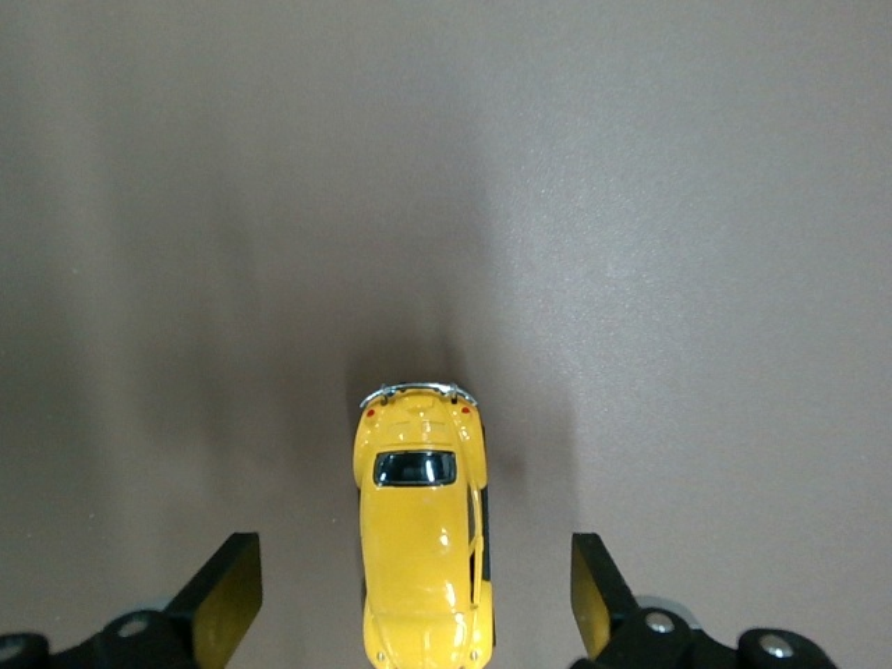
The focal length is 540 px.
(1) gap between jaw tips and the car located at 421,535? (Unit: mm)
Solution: 4 mm
